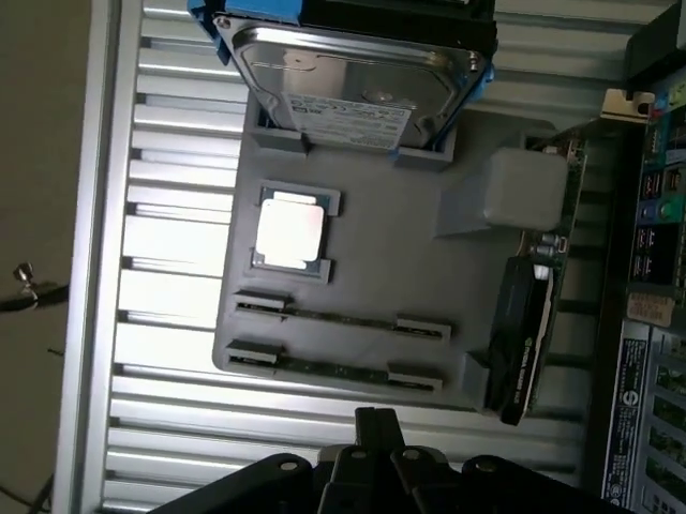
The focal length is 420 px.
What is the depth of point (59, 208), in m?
1.224
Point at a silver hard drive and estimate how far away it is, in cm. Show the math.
Pixel: (375, 93)
Opposite edges: (243, 75), (461, 105)
Apparent size = √((461 − 243)² + (105 − 75)²) = 220 px
Real size ≈ 9.9 cm
Depth = focal length × real size ÷ apparent size = 420 × 9.9 ÷ 220 = 18.9 cm
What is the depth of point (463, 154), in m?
0.293
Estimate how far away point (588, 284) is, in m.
0.302
